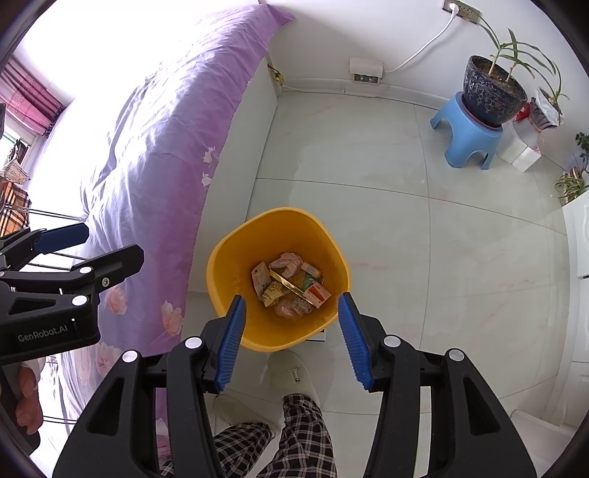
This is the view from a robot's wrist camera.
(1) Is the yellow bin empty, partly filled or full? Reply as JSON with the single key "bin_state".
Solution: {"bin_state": "partly filled"}
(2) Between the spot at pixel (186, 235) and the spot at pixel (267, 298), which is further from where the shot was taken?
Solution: the spot at pixel (267, 298)
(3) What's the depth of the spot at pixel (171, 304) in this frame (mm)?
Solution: approx. 342 mm
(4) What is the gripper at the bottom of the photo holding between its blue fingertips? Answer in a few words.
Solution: Nothing
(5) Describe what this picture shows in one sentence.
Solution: Black grippers with blue fingertips are seen in a room with a pale tiled floor, where a yellow bin with a few small packages inside sits beside a bed with purple floral bedding, and potted plants stand near the far wall.
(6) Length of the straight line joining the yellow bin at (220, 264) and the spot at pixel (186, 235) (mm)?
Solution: approx. 84 mm
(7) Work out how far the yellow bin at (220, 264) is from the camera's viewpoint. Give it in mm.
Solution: approx. 385 mm
